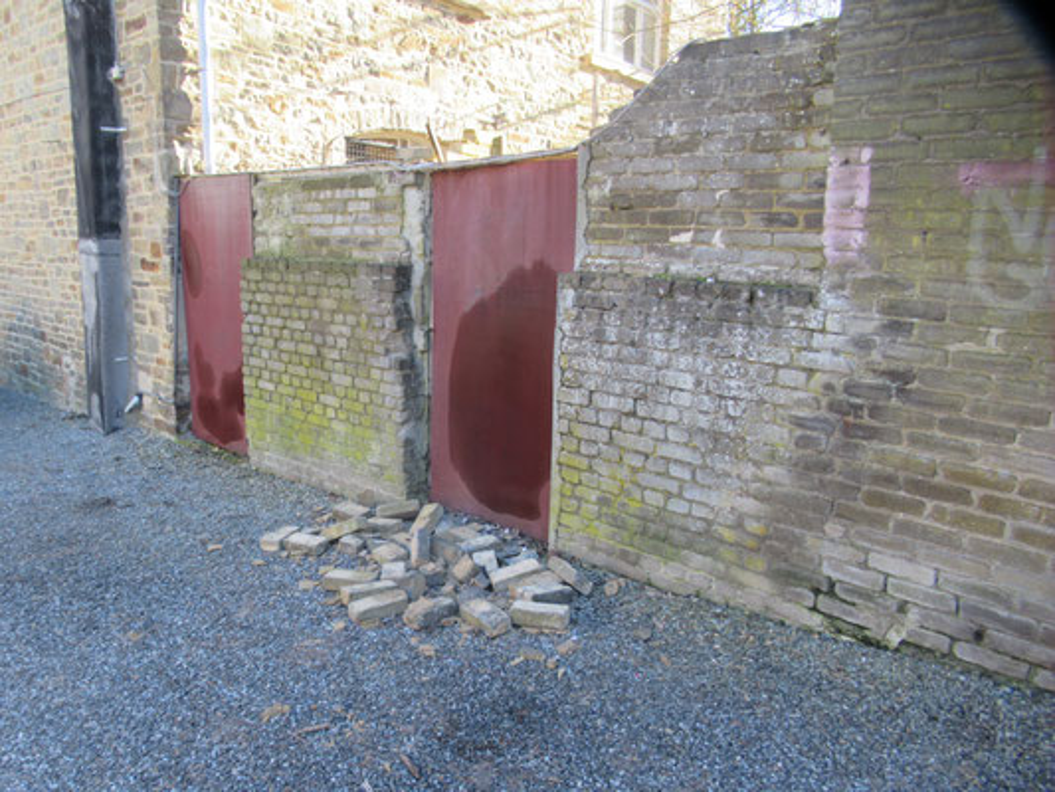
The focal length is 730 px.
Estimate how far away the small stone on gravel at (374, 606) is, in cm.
385.9
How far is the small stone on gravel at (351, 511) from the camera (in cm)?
516.8
